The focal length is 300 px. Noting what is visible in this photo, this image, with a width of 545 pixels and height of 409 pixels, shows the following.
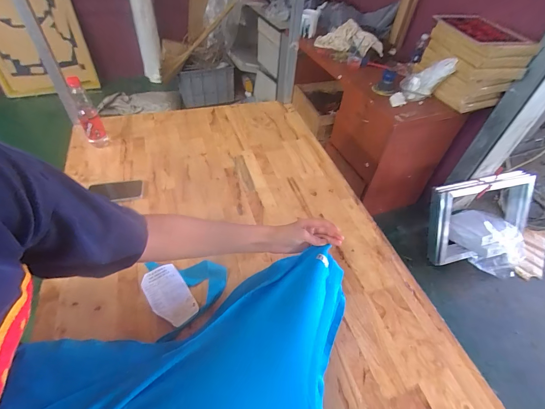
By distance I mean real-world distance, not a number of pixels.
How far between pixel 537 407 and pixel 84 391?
1.771 m

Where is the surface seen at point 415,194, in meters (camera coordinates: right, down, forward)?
(0.913, -0.064, 1.887)

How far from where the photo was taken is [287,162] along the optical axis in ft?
3.141

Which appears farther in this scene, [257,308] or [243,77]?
[243,77]

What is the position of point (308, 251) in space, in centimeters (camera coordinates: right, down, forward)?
(7.2, 9.5, 59.9)

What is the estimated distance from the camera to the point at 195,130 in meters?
1.053

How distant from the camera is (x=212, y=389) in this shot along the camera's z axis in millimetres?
473

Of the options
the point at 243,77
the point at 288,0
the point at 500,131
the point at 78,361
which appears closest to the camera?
the point at 78,361

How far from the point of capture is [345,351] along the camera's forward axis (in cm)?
57.9

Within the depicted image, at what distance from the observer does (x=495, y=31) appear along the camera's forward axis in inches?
53.78

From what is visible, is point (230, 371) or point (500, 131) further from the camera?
point (500, 131)

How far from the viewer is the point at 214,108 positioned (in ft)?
3.760

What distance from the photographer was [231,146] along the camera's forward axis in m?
1.010

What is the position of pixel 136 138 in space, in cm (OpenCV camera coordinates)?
(-46.4, -22.6, 100.7)

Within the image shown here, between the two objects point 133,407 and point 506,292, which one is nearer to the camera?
point 133,407

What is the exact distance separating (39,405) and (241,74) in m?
2.696

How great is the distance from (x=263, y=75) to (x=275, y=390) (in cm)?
257.8

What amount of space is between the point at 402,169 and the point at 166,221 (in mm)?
1521

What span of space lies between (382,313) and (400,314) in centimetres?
4.0

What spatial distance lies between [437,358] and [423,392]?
7.5cm

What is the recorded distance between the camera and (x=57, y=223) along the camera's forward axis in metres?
0.300

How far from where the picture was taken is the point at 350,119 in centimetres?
173.7

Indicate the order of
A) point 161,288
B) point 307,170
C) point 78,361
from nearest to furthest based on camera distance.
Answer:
point 78,361
point 161,288
point 307,170
